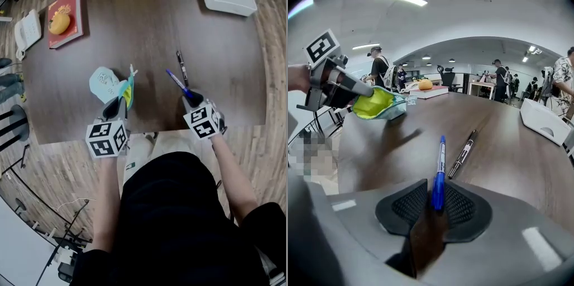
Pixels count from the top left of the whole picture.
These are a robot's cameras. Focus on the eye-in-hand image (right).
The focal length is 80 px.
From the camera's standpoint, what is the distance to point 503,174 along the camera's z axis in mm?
110

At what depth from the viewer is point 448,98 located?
0.47 m

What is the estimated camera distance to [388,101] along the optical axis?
19.3 cm

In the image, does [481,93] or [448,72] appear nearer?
[448,72]

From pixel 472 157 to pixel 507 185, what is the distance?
0.256ft

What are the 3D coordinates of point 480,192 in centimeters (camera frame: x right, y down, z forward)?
(4.5, 4.5, 6.3)

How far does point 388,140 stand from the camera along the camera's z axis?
0.20 metres

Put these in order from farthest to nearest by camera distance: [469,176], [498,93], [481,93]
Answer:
[481,93]
[498,93]
[469,176]

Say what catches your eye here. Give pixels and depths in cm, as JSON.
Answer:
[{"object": "pouch", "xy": [378, 104], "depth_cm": 18.6}, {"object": "black pen", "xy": [463, 154], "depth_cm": 14.4}, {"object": "blue pen", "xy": [440, 168], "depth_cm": 12.5}]

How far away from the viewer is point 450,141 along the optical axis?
18.2 centimetres

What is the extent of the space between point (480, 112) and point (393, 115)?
33.3 cm

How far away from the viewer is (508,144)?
15.6 centimetres

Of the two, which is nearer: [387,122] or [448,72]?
[387,122]

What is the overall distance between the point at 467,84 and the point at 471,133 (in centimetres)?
290.8

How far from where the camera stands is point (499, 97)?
221.1cm

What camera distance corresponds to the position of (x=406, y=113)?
0.32 m

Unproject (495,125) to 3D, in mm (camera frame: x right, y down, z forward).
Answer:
(202, -55, 220)

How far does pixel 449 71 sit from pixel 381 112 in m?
2.99
